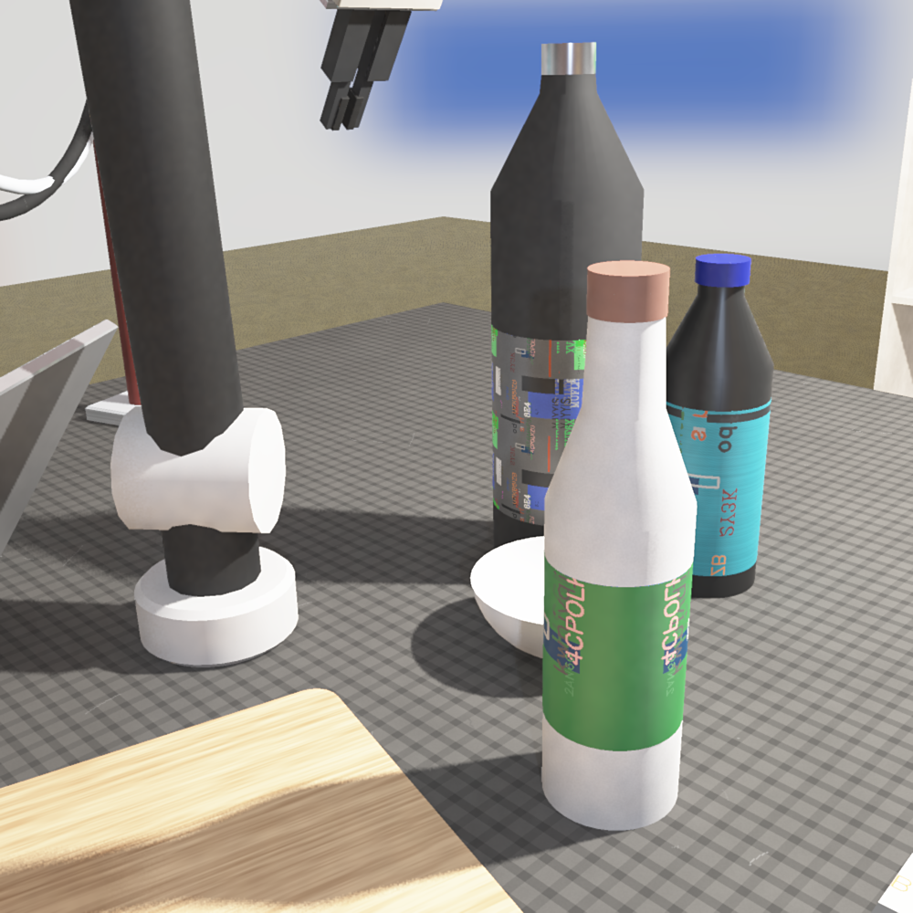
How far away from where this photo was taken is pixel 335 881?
1.358 ft

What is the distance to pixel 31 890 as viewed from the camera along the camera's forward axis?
413 millimetres

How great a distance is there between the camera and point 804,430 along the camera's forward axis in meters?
0.896

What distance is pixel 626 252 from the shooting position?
1.910ft

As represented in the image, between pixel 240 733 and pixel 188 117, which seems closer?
pixel 188 117

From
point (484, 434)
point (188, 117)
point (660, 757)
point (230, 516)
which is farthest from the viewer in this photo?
point (484, 434)

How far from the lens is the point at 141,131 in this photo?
46.5 centimetres

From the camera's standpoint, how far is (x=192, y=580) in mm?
563

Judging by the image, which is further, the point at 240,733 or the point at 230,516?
the point at 230,516

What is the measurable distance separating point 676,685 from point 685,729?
0.295ft

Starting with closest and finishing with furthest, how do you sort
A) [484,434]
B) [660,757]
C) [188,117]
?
1. [660,757]
2. [188,117]
3. [484,434]

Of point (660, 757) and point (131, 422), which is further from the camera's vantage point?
point (131, 422)

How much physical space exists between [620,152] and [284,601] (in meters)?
0.310

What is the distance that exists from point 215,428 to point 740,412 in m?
0.286

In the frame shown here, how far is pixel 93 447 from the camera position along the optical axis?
89.3 cm

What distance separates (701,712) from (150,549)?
0.383 metres

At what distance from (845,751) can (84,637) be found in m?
0.410

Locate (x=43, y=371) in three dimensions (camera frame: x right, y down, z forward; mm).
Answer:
(-205, -42, 517)

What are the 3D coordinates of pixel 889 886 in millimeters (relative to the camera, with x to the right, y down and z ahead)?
(168, 167, 405)

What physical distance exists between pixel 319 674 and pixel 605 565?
0.219 m

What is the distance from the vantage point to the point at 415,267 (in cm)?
487.4

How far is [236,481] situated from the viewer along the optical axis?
1.742ft

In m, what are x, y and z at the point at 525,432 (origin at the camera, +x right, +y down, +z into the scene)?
(0.041, -0.014, 0.615)
